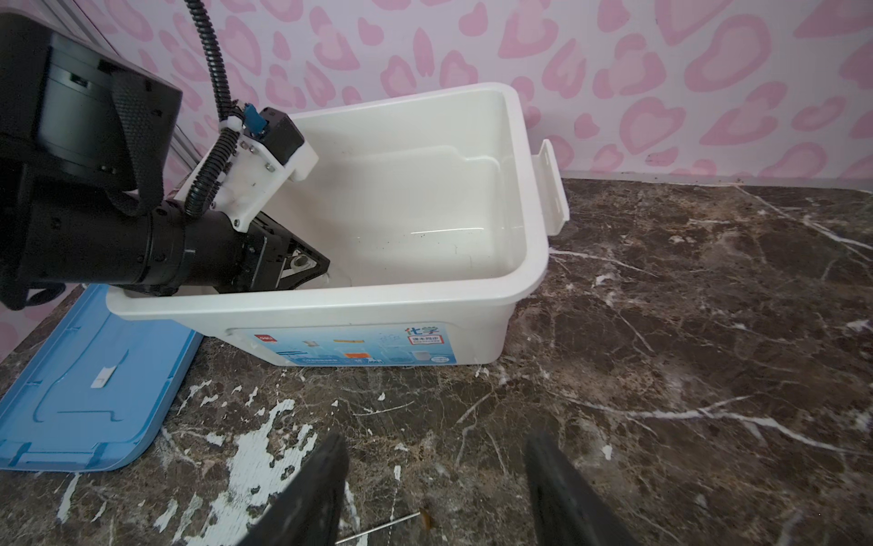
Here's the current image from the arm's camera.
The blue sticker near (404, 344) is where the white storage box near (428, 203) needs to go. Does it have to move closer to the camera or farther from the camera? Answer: Closer.
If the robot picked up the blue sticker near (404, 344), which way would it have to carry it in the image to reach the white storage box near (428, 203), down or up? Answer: Up.
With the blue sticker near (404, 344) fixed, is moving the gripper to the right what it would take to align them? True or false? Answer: False.
